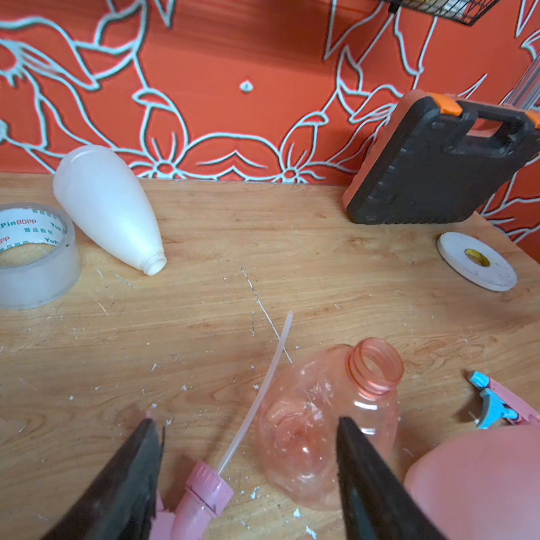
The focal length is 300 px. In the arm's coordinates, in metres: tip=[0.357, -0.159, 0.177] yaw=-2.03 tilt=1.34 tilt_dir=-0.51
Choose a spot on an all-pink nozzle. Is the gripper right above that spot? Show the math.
All-pink nozzle: at (200, 496)
Where the gripper would land: (203, 530)
Error right in the picture ≈ -0.004 m
Error up in the picture ≈ 0.015 m
Picture right, in the arm's axes = (cos(yaw), sin(yaw)) = (cos(-2.03), sin(-2.03)) = (-0.443, -0.896)
Picture up, in the arm's axes = (-sin(yaw), cos(yaw)) = (0.896, -0.443)
Move = error right * picture right + error up * picture up = -0.004 * (-0.443, -0.896) + 0.015 * (0.896, -0.443) = (0.015, -0.003) m
Target = tip + move = (0.357, -0.159) + (0.015, -0.003) = (0.372, -0.162) m
Distance to move = sqrt(0.015^2 + (-0.003)^2) = 0.015 m
Lined up (within 0.02 m)? 0.015 < 0.02, so yes
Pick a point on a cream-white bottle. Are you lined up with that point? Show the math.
Cream-white bottle: at (108, 205)
Where the gripper would land: (203, 530)
Error right in the picture ≈ -0.118 m
Error up in the picture ≈ 0.208 m
Picture right, in the arm's axes = (cos(yaw), sin(yaw)) = (cos(-2.03), sin(-2.03)) = (-0.443, -0.896)
Picture up, in the arm's axes = (-sin(yaw), cos(yaw)) = (0.896, -0.443)
Move = error right * picture right + error up * picture up = -0.118 * (-0.443, -0.896) + 0.208 * (0.896, -0.443) = (0.239, 0.014) m
Target = tip + move = (0.357, -0.159) + (0.239, 0.014) = (0.596, -0.145) m
Distance to move = sqrt(0.239^2 + 0.014^2) = 0.239 m
Lined up (within 0.02 m)? 0.239 >= 0.02, so no
